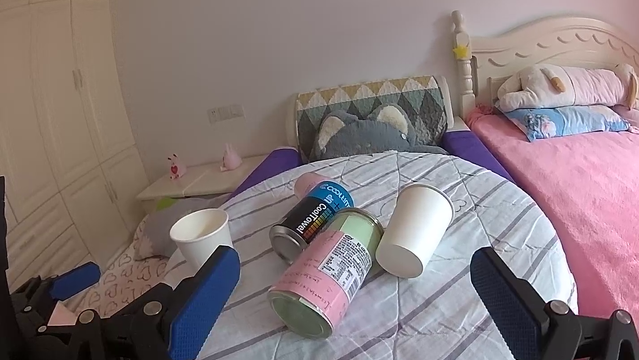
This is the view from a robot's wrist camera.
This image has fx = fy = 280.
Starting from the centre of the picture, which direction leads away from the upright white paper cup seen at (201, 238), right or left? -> right
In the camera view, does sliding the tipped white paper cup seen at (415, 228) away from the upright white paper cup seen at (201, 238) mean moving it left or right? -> right
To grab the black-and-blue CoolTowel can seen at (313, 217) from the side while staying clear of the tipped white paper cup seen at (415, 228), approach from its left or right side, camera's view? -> left
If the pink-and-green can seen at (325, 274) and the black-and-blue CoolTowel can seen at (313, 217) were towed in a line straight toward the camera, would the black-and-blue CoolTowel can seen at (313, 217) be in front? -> no
